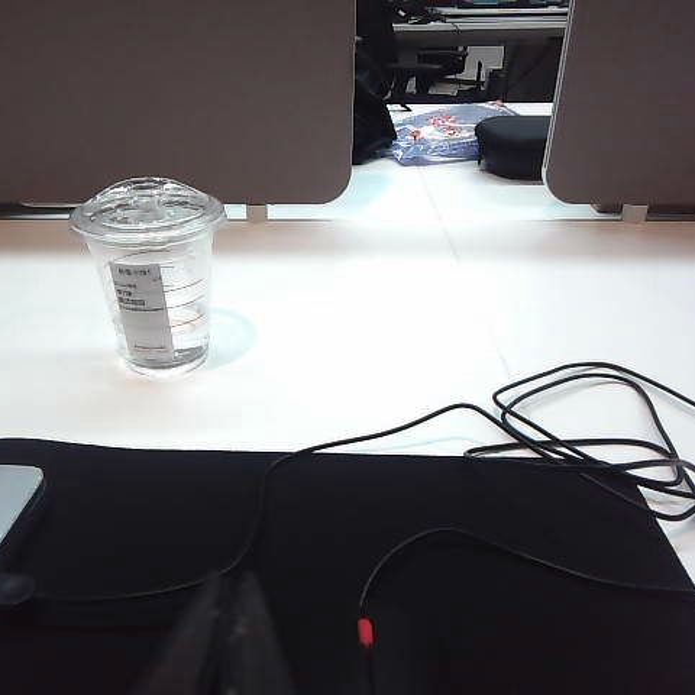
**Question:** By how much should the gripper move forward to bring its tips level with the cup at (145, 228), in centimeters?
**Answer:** 31.0

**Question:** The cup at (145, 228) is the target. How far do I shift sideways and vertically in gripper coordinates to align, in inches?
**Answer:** left by 3.5 and down by 2.6

